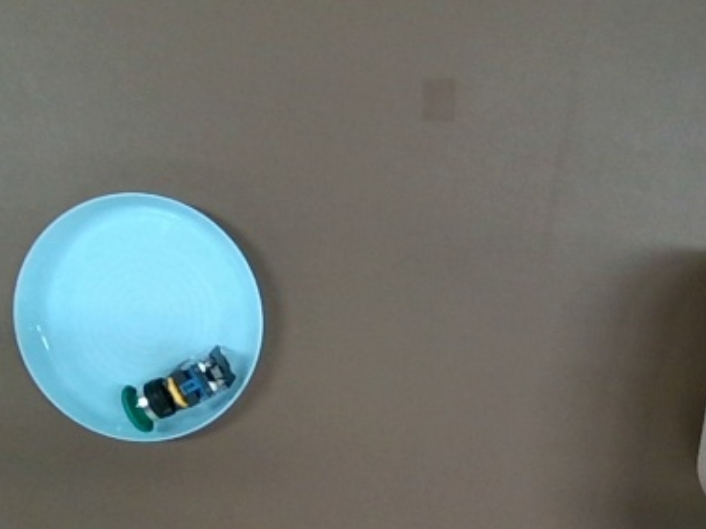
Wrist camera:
### How far is the blue plate from me, looking through this camera? Measure in centimeters.
54.5

### Does the blue plate measure less than 10 centimeters from side to side? Answer yes or no.
No.

